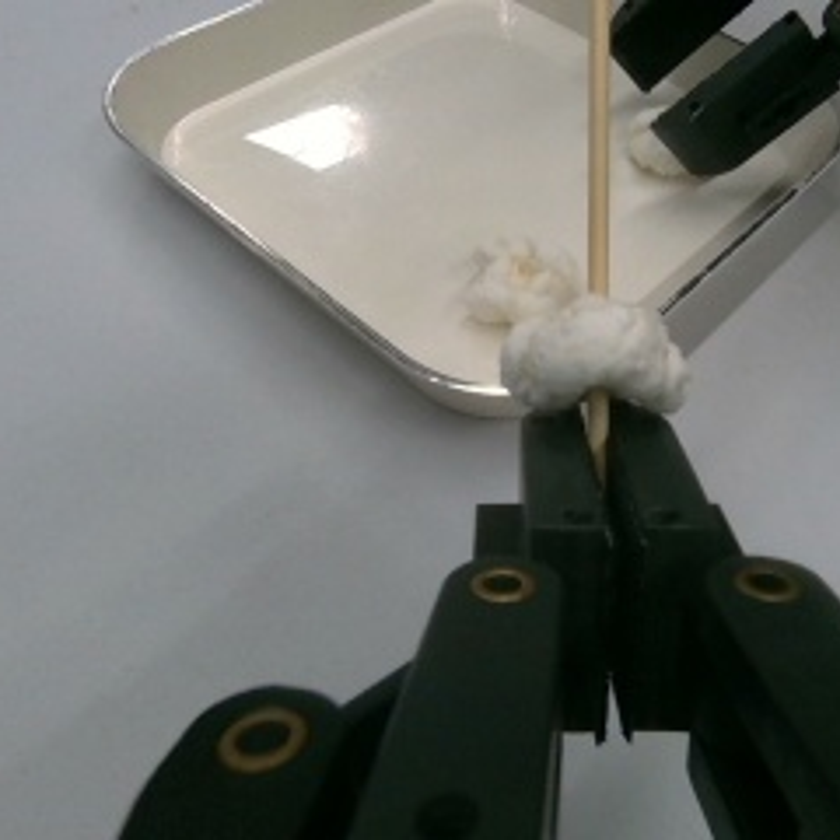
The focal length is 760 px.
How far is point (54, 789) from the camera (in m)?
0.12
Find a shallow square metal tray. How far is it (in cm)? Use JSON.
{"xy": [365, 127], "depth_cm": 21.1}
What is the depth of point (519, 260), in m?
0.17
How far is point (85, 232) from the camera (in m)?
0.18
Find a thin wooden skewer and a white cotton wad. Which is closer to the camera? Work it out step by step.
Thin wooden skewer: pixel (596, 411), depth ~ 8.3 cm
White cotton wad: pixel (526, 285), depth ~ 16.7 cm
Depths: 8.3 < 16.7
Closer to the camera: thin wooden skewer
